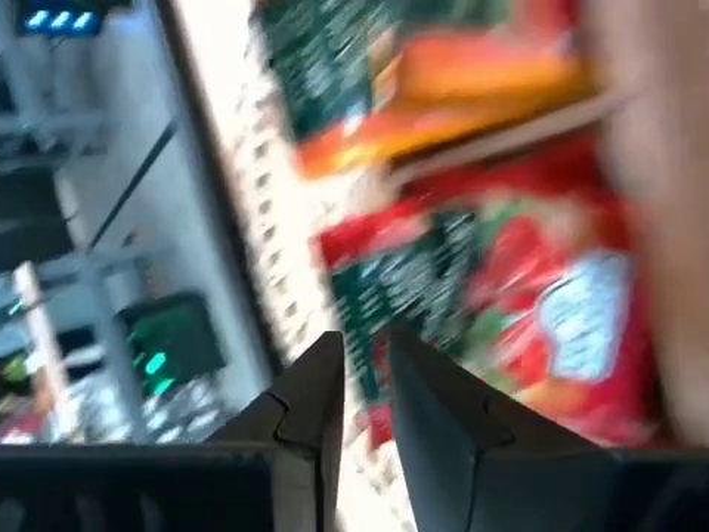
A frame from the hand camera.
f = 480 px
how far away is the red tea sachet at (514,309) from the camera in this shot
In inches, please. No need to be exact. 5 inches.
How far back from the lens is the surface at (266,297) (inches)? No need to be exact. 13 inches.
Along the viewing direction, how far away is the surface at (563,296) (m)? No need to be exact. 0.12 meters.
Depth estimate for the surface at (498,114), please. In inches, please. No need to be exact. 4 inches.
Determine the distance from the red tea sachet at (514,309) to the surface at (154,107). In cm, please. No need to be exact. 264 centimeters.
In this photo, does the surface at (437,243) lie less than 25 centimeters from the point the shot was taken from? Yep.
